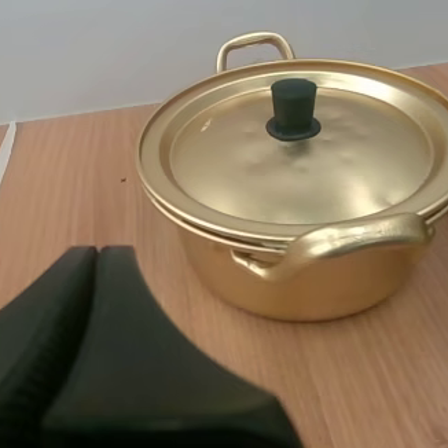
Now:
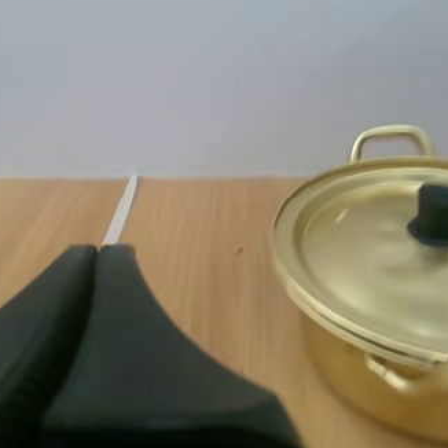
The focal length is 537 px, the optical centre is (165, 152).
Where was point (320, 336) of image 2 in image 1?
[193, 243]
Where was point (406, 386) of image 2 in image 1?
[267, 273]
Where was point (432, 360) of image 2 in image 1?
[284, 245]
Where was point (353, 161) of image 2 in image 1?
[217, 73]
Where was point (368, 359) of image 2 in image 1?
[233, 256]
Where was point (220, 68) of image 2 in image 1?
out of view
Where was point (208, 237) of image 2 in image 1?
[91, 170]
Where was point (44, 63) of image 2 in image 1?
out of view
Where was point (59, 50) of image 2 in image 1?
out of view
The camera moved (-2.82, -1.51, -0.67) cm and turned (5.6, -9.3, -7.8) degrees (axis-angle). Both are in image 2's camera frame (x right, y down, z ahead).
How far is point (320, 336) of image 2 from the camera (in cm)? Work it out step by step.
Match in image 1: (193, 243)
Lens distortion: small
Corrected for the turn = (193, 243) rotated by (-5.6, 9.3, 7.8) degrees = (266, 310)
Disparity in x = 266 - 320 = -54 px
Pixels from centre = 266 - 165 = 101 px
Depth = (focal length * move right - pixels from centre * move ahead) / disparity = (537 * (-2.82) - 101 * (-0.67)) / (-54) = (-1514.34 - (-67.67)) / (-54) = -1446.67 / (-54) = 26.8 cm
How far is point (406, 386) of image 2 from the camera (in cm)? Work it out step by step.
Match in image 1: (267, 273)
Lens distortion: small
Corrected for the turn = (267, 273) rotated by (-5.6, 9.3, 7.8) degrees = (343, 356)
Disparity in x = 343 - 406 = -63 px
Pixels from centre = 343 - 165 = 178 px
Depth = (focal length * move right - pixels from centre * move ahead) / disparity = (537 * (-2.82) - 178 * (-0.67)) / (-63) = (-1514.34 - (-119.26)) / (-63) = -1395.08 / (-63) = 22.1 cm
